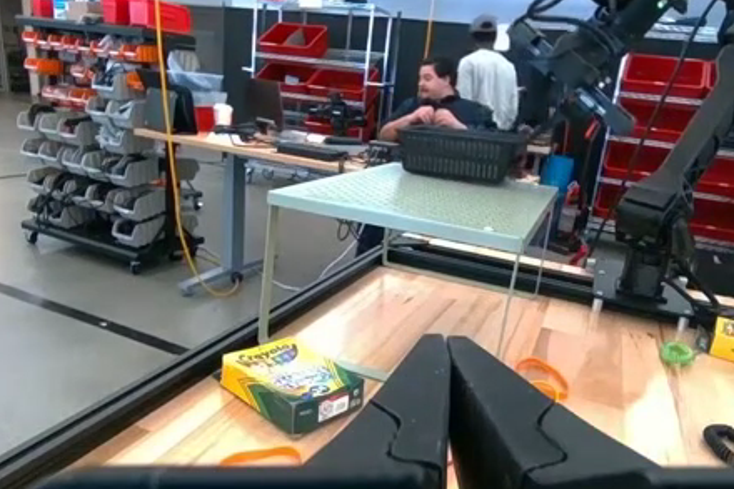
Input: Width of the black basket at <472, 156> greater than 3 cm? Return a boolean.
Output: True
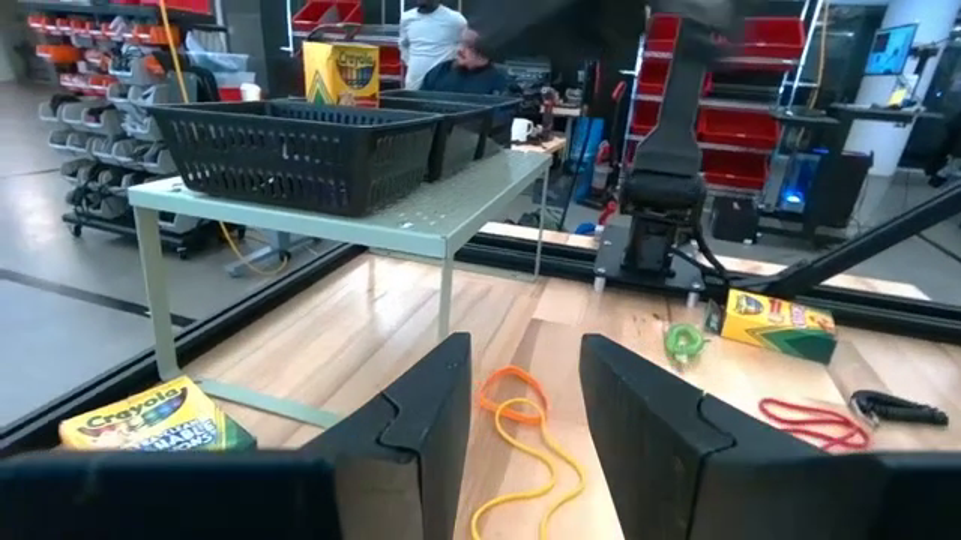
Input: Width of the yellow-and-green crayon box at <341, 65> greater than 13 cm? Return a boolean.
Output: False
